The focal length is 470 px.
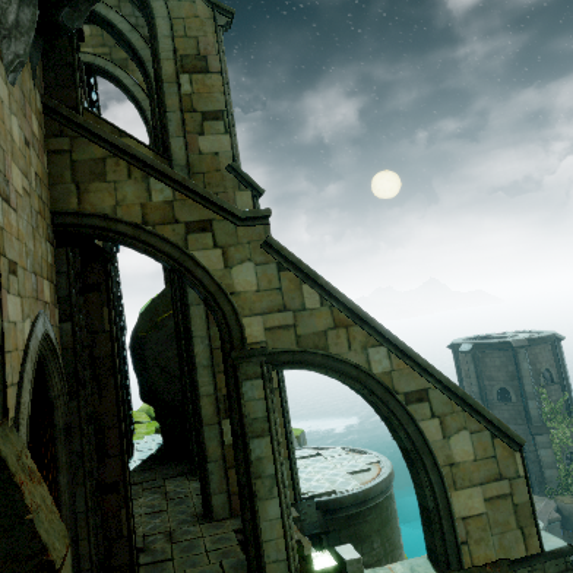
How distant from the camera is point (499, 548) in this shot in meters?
10.9

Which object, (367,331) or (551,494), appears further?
(551,494)

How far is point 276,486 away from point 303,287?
3995 mm

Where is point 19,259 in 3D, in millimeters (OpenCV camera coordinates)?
(-3804, -389, 6229)

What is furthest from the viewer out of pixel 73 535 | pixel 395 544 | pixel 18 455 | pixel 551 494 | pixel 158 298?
pixel 551 494

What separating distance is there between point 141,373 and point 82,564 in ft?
36.9

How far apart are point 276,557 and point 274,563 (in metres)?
0.11

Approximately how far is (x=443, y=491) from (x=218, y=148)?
10.9 metres

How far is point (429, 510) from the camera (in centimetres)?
1076

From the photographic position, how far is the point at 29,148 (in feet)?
24.4

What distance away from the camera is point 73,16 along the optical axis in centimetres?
838

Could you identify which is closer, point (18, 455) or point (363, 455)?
point (18, 455)

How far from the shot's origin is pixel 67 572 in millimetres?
5152

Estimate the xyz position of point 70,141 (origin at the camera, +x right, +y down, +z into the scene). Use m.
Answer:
(-4.51, -3.05, 9.09)

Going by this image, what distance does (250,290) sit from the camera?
9893 mm

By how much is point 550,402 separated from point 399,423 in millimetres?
27923

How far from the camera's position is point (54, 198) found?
8897 mm

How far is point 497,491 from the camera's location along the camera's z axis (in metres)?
11.0

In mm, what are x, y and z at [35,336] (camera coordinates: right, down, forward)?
(-3695, 732, 6543)

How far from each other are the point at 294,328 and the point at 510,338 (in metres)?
28.9

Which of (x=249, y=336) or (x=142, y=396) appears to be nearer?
(x=249, y=336)

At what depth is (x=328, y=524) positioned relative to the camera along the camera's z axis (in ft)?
47.5

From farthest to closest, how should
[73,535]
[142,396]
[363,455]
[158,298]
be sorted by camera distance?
1. [158,298]
2. [142,396]
3. [363,455]
4. [73,535]
